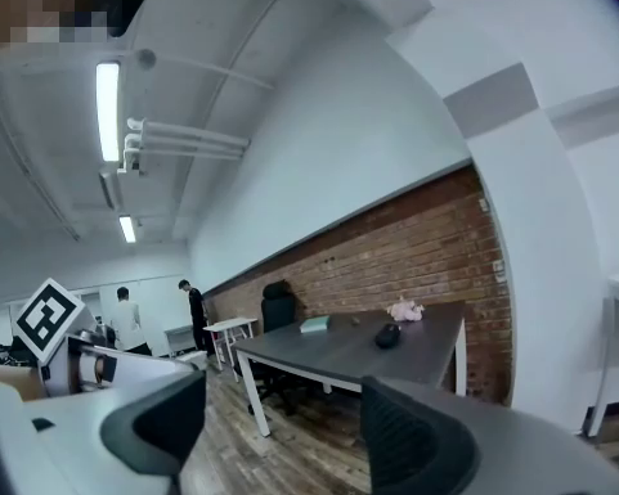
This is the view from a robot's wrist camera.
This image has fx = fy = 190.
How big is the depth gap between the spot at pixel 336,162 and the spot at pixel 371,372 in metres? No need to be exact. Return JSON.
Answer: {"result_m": 0.8}
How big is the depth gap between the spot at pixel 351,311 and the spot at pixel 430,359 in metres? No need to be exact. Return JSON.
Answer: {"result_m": 0.9}
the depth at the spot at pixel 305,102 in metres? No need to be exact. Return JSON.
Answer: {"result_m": 1.5}
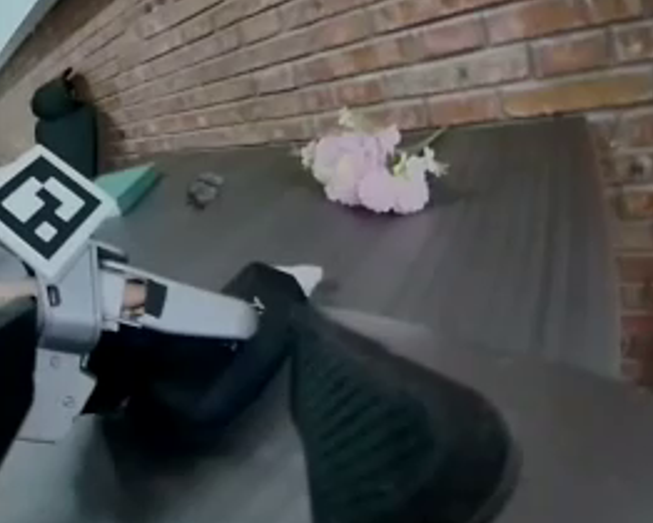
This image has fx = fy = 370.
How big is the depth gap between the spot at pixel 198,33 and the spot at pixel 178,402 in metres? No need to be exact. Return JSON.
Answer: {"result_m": 0.5}
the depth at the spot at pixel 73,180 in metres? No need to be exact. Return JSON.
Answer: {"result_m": 0.2}
